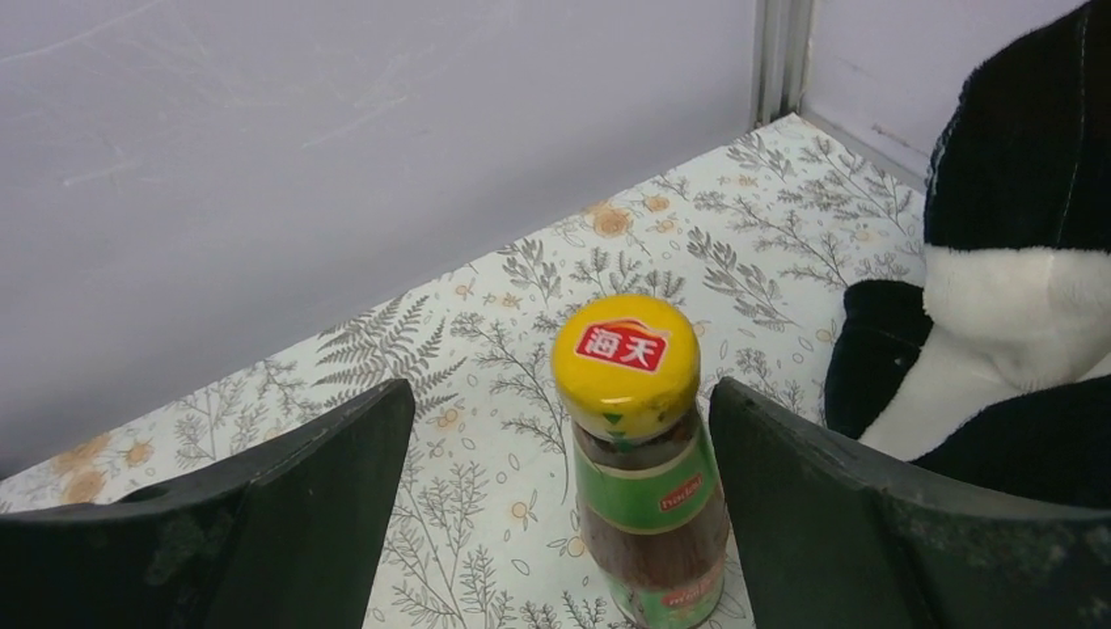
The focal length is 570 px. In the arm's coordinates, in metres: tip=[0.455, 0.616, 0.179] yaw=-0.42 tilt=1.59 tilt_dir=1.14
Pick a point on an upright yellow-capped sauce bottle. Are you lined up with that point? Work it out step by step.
Upright yellow-capped sauce bottle: at (645, 518)
Going straight down, the gripper lands at: (624, 580)
Error right in the image ≈ 0.019 m
Error up in the image ≈ -0.025 m, ignoring height (the point only appears above the landing spot because of the viewpoint)
Image right, in the arm's axes = (cos(yaw), sin(yaw)) = (cos(-0.42), sin(-0.42)) = (0.913, -0.408)
Image up, in the arm's axes = (-sin(yaw), cos(yaw)) = (0.408, 0.913)
Move = error right · image right + error up · image up = 0.019 · (0.913, -0.408) + (-0.025) · (0.408, 0.913) = (0.007, -0.031) m
New position = tip + move = (0.455, 0.616) + (0.007, -0.031) = (0.462, 0.585) m
Length of the move = √(0.007² + (-0.031)²) = 0.032 m
Lined up (within 0.02 m)? 0.032 ≥ 0.02, so no
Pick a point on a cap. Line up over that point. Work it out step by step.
Cap: at (625, 361)
Going straight down, the gripper lands at: (624, 580)
Error right in the image ≈ 0.021 m
Error up in the image ≈ -0.012 m, ignoring height (the point only appears above the landing spot because of the viewpoint)
Image right, in the arm's axes = (cos(yaw), sin(yaw)) = (cos(-0.42), sin(-0.42)) = (0.913, -0.408)
Image up, in the arm's axes = (-sin(yaw), cos(yaw)) = (0.408, 0.913)
Move = error right · image right + error up · image up = 0.021 · (0.913, -0.408) + (-0.012) · (0.408, 0.913) = (0.014, -0.020) m
New position = tip + move = (0.455, 0.616) + (0.014, -0.020) = (0.469, 0.596) m
Length of the move = √(0.014² + (-0.020)²) = 0.024 m
Lined up before moving (within 0.02 m)? 0.024 ≥ 0.02, so no
